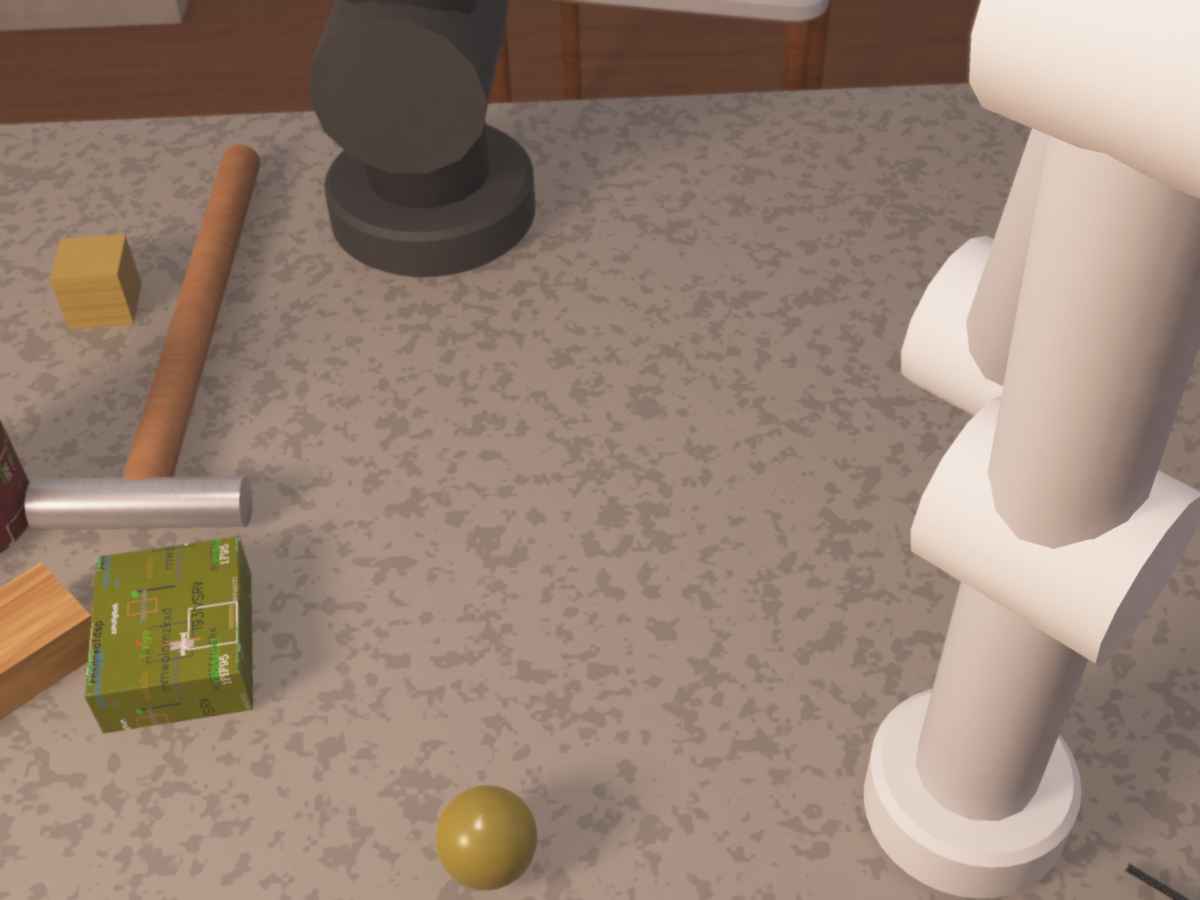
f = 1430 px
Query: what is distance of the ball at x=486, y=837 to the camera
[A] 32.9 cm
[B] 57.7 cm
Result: B
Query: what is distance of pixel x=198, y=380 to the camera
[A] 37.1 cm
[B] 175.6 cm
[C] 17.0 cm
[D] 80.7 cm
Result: D
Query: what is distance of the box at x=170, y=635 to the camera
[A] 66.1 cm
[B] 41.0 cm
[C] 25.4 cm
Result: A
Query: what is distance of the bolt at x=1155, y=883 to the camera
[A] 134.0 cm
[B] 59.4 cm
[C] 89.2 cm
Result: B
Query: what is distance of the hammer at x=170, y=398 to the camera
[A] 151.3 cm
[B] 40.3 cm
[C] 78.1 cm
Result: C
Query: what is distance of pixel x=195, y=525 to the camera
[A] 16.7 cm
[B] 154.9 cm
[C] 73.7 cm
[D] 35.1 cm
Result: C
